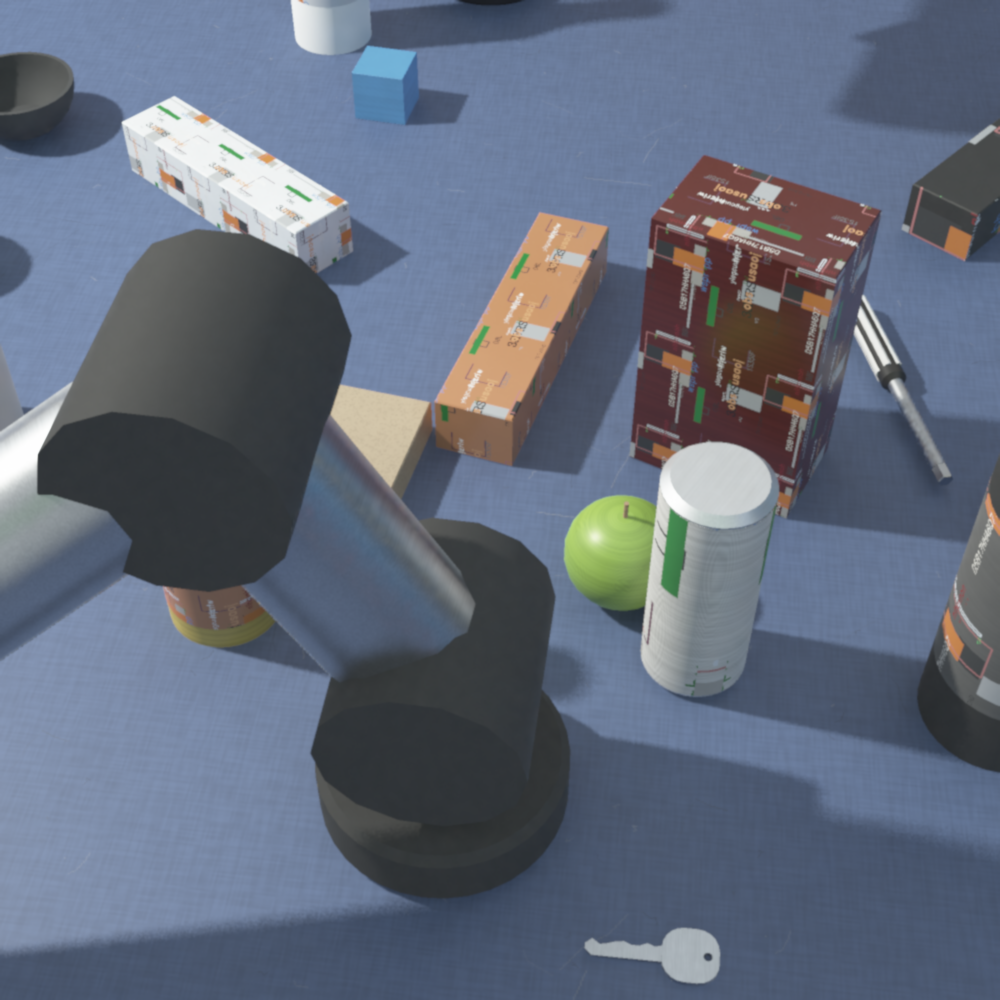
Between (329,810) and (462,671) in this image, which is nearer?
(462,671)

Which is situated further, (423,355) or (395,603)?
(423,355)

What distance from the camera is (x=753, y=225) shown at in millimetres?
729

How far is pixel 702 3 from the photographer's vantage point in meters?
1.21

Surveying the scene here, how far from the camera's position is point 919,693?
739 millimetres

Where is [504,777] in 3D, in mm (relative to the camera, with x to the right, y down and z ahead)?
(2, 112, 603)

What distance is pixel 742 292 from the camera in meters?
0.74

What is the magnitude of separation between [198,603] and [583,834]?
8.70 inches

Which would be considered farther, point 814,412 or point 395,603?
point 814,412

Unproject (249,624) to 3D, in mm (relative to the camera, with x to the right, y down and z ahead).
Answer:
(-128, 64, 760)

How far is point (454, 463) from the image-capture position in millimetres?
855

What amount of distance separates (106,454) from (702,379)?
15.06 inches

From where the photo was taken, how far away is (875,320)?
3.008 feet

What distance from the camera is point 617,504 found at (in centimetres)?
76.0

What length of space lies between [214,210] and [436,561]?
48.8 centimetres

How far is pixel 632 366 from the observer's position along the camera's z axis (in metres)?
0.91

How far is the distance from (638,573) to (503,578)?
5.38 inches
